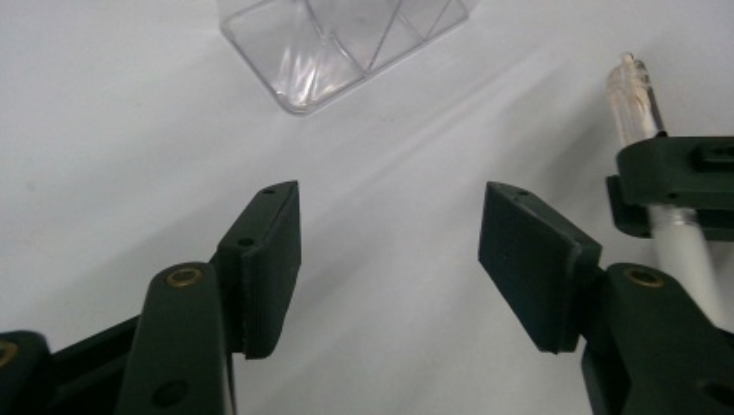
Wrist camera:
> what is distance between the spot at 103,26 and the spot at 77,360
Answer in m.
~0.152 metres
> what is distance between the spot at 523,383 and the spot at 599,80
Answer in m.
~0.188 metres
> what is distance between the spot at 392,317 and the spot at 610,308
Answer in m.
~0.101 metres
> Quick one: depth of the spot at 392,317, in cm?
~15.4 centimetres
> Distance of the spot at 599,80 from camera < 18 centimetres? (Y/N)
N
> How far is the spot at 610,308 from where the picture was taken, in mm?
~63 millimetres
